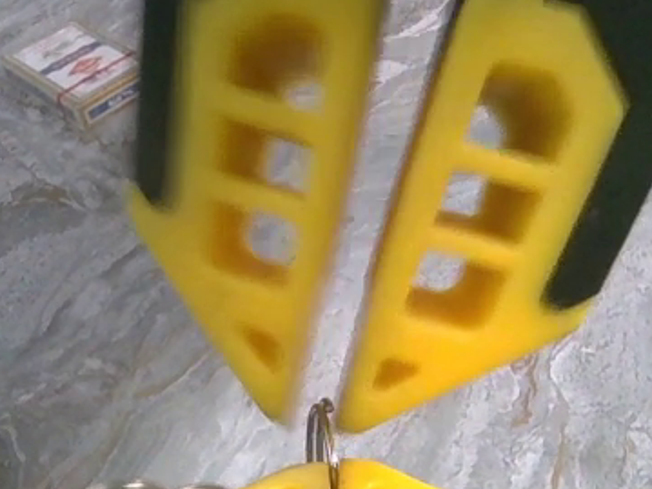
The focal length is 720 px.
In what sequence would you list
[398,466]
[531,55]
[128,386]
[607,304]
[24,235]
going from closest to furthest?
1. [531,55]
2. [398,466]
3. [128,386]
4. [607,304]
5. [24,235]

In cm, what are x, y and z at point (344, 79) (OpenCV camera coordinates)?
(0.2, -1.8, 8.0)

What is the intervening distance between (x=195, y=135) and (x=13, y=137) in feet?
1.273

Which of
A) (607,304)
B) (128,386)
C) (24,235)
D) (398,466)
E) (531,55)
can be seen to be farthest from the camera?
(24,235)

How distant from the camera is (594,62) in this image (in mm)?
75

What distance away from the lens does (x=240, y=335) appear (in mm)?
95

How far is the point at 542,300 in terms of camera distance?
0.088m

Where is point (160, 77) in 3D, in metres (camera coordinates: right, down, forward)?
(-0.019, -0.019, 0.082)

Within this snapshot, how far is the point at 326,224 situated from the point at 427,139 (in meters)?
0.017

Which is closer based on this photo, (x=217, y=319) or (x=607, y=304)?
(x=217, y=319)

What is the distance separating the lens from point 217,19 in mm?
78

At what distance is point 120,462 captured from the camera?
28.7 centimetres

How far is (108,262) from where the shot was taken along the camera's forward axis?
35.8cm

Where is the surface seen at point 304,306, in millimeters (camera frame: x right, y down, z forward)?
(-3, 8, 92)

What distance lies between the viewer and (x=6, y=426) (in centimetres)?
29.8

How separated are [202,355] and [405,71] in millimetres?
237

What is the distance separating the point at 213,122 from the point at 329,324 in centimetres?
25.1

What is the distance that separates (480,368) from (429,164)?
1.16 inches

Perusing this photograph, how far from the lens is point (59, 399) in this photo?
12.05 inches

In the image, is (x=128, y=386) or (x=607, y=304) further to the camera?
(x=607, y=304)

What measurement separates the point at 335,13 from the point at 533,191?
0.030m

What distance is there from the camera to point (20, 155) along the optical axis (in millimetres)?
415
